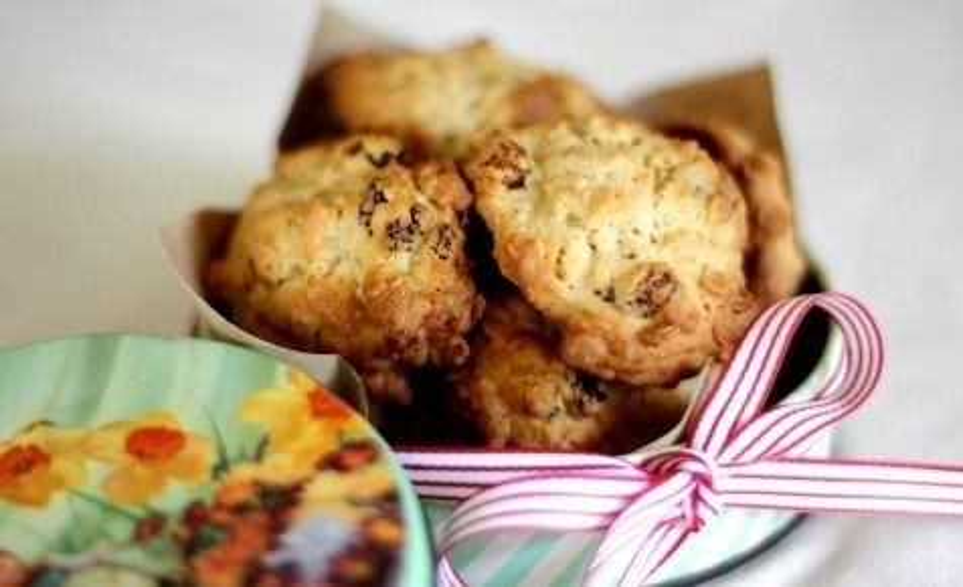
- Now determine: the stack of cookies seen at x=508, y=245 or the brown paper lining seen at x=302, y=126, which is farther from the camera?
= brown paper lining
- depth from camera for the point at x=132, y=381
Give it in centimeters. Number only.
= 39.7
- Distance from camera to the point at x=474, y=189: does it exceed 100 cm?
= No.
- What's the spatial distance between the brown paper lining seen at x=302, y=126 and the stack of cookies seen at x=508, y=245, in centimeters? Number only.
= 9.7
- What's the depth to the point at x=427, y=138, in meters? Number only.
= 0.460
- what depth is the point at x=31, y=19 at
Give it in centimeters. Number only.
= 59.8
